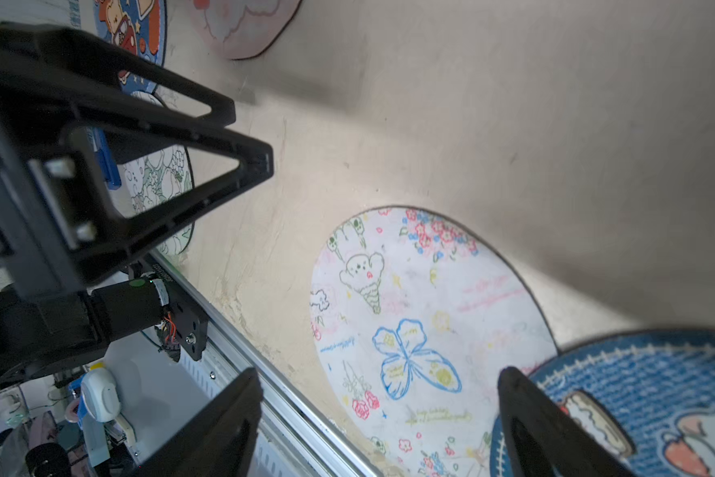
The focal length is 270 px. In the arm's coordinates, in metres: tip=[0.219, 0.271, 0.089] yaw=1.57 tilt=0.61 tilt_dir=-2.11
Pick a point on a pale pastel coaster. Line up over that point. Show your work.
Pale pastel coaster: pixel (426, 315)
Going straight down, the gripper lands at: (449, 304)
Gap right in the image ~ -0.015 m
Gap up in the image ~ -0.011 m
Image right, in the arm's axes = (cos(yaw), sin(yaw)) = (cos(1.57), sin(1.57)) = (0.001, 1.000)
Image up, in the arm's axes = (-sin(yaw), cos(yaw)) = (-1.000, 0.001)
Move = gap right * image right + gap up * image up = -0.015 * (0.001, 1.000) + (-0.011) * (-1.000, 0.001) = (0.011, -0.015) m
New position = tip + move = (0.219, 0.271) + (0.011, -0.015) = (0.230, 0.256) m
Length of the move = sqrt(0.011**2 + (-0.015)**2) = 0.019 m
Lined up already (within 0.02 m)? 0.019 < 0.02, so yes
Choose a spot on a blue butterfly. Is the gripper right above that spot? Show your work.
Blue butterfly: pixel (410, 359)
Going straight down, the gripper lands at: (449, 304)
Gap right in the image ~ -0.025 m
Gap up in the image ~ -0.044 m
Image right, in the arm's axes = (cos(yaw), sin(yaw)) = (cos(1.57), sin(1.57)) = (0.001, 1.000)
Image up, in the arm's axes = (-sin(yaw), cos(yaw)) = (-1.000, 0.001)
Move = gap right * image right + gap up * image up = -0.025 * (0.001, 1.000) + (-0.044) * (-1.000, 0.001) = (0.044, -0.025) m
New position = tip + move = (0.219, 0.271) + (0.044, -0.025) = (0.263, 0.246) m
Length of the move = sqrt(0.044**2 + (-0.025)**2) = 0.051 m
Lined up (within 0.02 m)? 0.051 >= 0.02, so no
